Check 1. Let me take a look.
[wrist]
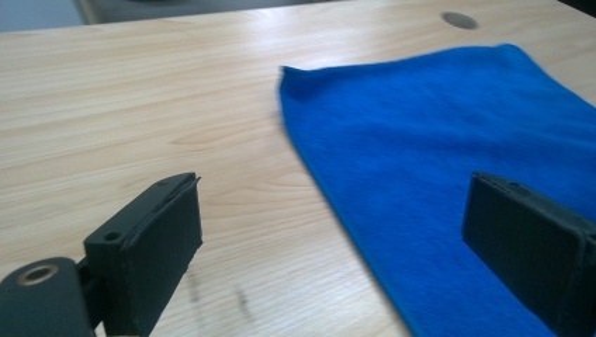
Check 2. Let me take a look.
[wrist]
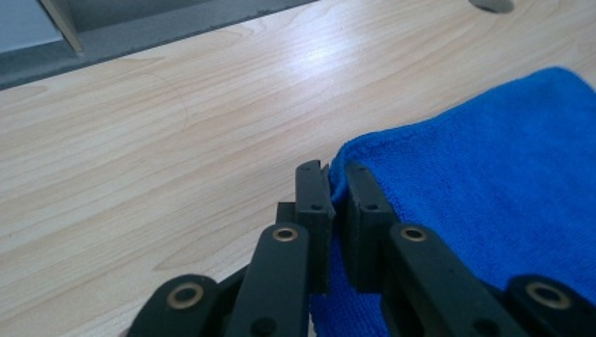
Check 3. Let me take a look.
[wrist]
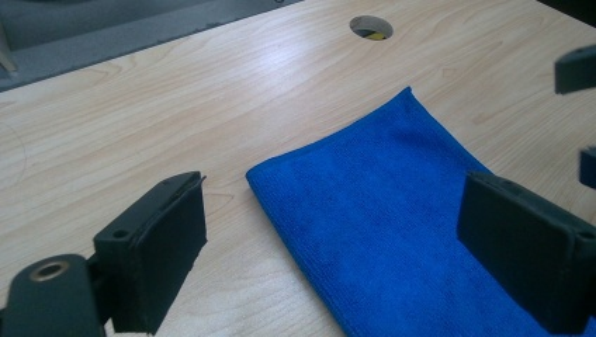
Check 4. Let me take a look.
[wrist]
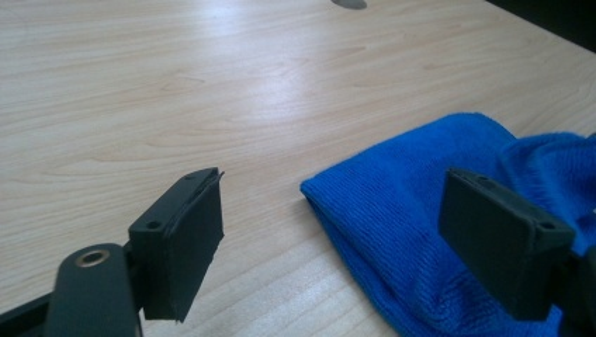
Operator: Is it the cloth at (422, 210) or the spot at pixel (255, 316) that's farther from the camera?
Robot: I'd go with the cloth at (422, 210).
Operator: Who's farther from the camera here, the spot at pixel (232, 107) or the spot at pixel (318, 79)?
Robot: Looks like the spot at pixel (318, 79).
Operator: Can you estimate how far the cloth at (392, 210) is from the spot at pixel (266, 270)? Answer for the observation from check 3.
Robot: Around 9.1 centimeters, point to point.
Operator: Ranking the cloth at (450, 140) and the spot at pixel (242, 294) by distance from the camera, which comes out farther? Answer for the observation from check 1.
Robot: The farther one is the cloth at (450, 140).
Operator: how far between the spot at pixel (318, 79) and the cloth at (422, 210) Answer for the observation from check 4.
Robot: They're about 15.3 centimeters apart.
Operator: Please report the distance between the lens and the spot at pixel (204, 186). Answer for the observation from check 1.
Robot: I'd estimate 19.0 centimeters.
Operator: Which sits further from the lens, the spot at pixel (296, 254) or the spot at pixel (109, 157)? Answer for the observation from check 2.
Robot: The spot at pixel (109, 157) is farther.
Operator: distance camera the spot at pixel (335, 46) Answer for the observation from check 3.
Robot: Somewhere near 31.5 centimeters.
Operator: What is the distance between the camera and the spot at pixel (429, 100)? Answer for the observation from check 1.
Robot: 27.2 centimeters, roughly.
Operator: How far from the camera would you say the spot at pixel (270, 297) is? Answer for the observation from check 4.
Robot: Approximately 14.0 centimeters.
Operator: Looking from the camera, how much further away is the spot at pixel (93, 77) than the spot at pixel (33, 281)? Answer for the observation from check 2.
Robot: The spot at pixel (93, 77) sits 8.2 centimeters further back.
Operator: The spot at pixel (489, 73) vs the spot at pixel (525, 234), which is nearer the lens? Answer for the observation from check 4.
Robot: The spot at pixel (525, 234) is closer.
